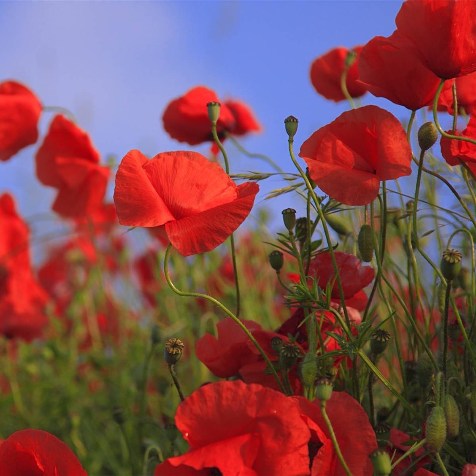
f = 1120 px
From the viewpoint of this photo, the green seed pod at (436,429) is 20.0 inches away.
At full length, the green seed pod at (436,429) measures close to 0.8 inches.
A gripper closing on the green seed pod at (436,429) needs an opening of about 0.4 inches.
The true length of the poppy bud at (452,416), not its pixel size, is 0.8 inches.
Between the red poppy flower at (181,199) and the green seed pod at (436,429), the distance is 6.6 inches.
